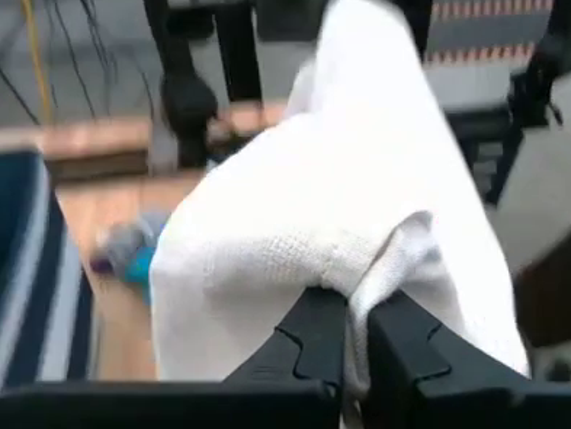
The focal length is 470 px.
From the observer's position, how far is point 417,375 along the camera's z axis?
60 mm

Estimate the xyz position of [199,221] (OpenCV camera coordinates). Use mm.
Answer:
(-20, 2, 114)

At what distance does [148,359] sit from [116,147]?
1.402 feet

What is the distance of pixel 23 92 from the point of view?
2372 mm

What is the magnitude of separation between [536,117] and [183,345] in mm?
876

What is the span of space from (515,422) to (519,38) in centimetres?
300.1

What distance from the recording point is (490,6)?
112.23 inches

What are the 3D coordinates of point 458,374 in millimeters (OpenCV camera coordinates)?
(22, 21, 60)

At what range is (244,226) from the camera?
0.104m

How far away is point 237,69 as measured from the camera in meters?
1.144

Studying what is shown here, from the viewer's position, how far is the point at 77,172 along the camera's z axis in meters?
0.824

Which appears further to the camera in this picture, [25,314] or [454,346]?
[25,314]

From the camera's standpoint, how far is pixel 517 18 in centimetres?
272.8

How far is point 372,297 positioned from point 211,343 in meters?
0.047

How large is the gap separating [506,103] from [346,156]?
2.911ft

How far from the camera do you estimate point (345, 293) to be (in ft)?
0.291

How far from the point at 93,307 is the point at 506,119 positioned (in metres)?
0.753

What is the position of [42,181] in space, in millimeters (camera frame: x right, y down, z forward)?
(-234, -32, 461)

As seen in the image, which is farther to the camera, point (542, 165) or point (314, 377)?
point (542, 165)

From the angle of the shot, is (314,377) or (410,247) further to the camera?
(410,247)

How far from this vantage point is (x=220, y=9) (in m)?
0.272

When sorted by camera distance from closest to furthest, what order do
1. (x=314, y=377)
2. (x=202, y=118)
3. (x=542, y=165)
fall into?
(x=314, y=377), (x=202, y=118), (x=542, y=165)

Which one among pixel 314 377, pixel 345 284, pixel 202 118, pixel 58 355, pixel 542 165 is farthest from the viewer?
pixel 542 165
